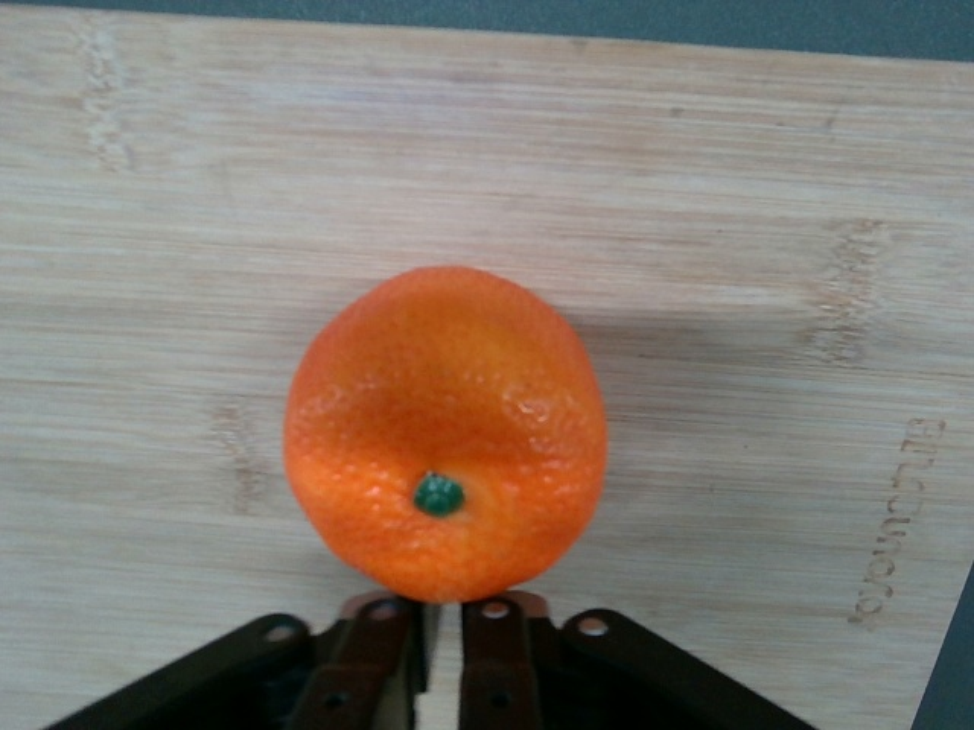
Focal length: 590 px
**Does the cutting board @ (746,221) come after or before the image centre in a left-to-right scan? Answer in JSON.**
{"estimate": "after"}

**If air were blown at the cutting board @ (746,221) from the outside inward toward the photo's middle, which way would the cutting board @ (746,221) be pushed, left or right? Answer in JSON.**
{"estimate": "left"}

